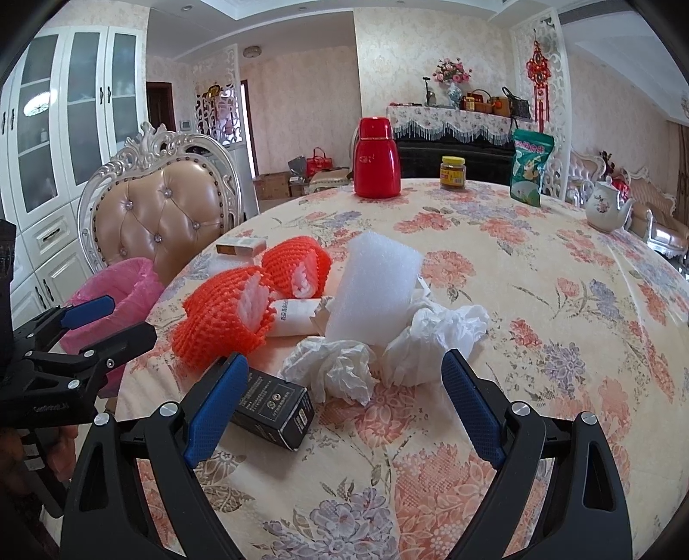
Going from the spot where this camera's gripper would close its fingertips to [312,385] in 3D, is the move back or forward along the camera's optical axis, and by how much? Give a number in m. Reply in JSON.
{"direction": "forward", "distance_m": 0.054}

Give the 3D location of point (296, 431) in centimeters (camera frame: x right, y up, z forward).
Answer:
(-3.5, -10.3, 16.4)

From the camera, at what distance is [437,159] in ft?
6.889

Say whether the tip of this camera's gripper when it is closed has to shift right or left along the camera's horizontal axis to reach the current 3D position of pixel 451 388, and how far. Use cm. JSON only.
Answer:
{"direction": "right", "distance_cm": 4.5}

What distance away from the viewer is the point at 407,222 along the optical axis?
1.801ft

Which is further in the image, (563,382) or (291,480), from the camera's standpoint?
(563,382)

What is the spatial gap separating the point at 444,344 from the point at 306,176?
4063mm

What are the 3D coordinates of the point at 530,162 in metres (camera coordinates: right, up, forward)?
(0.572, 0.379, 0.614)

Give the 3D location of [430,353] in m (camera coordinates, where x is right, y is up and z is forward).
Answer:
(0.059, -0.048, 0.174)

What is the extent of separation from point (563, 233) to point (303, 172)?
3874mm

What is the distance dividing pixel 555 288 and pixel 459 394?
0.346 metres

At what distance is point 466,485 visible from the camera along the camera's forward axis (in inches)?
5.10

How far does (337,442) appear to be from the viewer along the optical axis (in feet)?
0.567

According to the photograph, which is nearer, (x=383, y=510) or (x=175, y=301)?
(x=383, y=510)

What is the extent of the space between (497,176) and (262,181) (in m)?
3.325

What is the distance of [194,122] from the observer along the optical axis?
2.663 m

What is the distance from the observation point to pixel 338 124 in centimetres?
349.1

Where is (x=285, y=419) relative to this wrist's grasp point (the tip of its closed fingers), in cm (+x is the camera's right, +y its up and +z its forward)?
(-4.0, -5.0, 2.3)

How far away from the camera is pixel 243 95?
3.200 metres

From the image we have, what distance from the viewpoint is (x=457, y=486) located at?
0.130 m

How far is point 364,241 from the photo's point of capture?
0.213 metres

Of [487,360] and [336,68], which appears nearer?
[487,360]

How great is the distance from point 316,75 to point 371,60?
1527 millimetres

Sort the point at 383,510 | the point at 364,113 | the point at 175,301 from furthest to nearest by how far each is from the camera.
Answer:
the point at 364,113 > the point at 175,301 > the point at 383,510

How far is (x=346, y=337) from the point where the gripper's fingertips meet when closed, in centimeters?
6.5

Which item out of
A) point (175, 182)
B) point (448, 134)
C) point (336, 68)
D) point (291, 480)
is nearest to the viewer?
point (291, 480)

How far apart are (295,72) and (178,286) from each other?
424.6 centimetres
